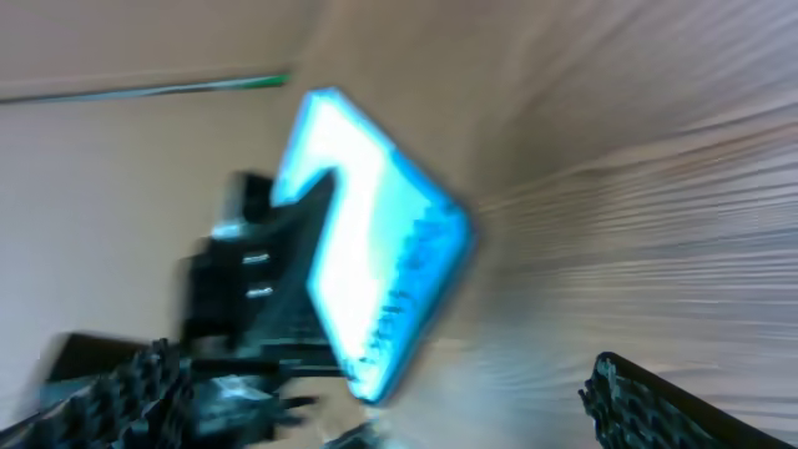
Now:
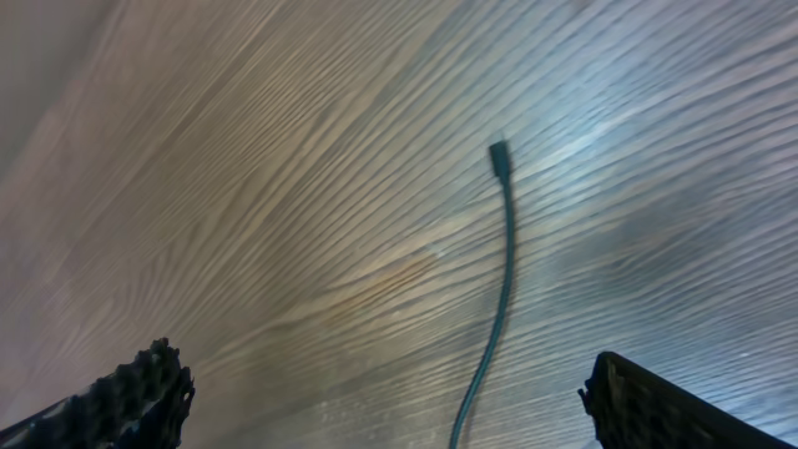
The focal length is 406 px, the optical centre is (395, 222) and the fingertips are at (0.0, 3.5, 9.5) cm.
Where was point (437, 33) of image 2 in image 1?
out of view
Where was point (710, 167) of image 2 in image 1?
out of view
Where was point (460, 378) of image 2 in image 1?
out of view
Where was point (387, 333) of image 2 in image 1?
[755, 198]
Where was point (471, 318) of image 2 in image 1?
out of view
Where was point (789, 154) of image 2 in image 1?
out of view
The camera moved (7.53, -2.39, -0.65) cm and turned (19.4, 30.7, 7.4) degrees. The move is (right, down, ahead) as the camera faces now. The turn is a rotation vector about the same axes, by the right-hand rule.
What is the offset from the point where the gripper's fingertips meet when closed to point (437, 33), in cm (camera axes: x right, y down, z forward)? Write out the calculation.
Match in image 1: out of view, so can't triangulate
Depth by eye ≈ 26.7 cm
Right of the camera = (x - centre x) * depth / focal length = (437 - 395) * 26.7 / 406 = 2.8 cm
Down from the camera = (y - centre y) * depth / focal length = (33 - 222) * 26.7 / 406 = -12.4 cm
Offset = (right, down, depth) - fingertips = (2.8, -12.4, 26.7) - (0.0, 3.5, 9.5) = (2.8, -15.9, 17.2) cm
Is that point where the fingertips would close? no
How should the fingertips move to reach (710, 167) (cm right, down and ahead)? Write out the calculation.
Match in image 1: out of view, so can't triangulate
Depth by eye ≈ 20.7 cm
Right of the camera ≈ 16.3 cm
Down from the camera ≈ -2.8 cm
Offset = (right, down, depth) - fingertips = (16.3, -2.8, 20.7) - (0.0, 3.5, 9.5) = (16.3, -6.3, 11.2) cm
Is that point where the fingertips would close? no
